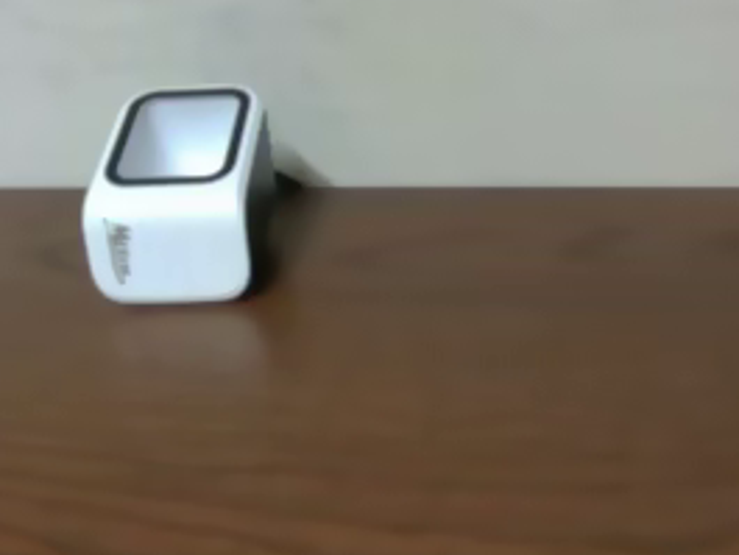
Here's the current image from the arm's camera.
is the spot at <634, 478> further away than 20 inches from cam
Yes or no?
no
Please report the distance between the lens and the spot at <185, 542>.
about 13.6 inches
Give me the depth of the spot at <263, 475>.
about 14.7 inches
Please determine whether the spot at <118, 492> is closer to the camera than the spot at <536, 59>. Yes or no?
yes
Which is the closer of the two, the spot at <517, 71> or the spot at <252, 394>?
the spot at <252, 394>
The spot at <185, 542> and the spot at <536, 59>: distance?
about 14.1 inches
Length of the straight line joining the spot at <263, 475> and the spot at <252, 394>?
about 2.3 inches
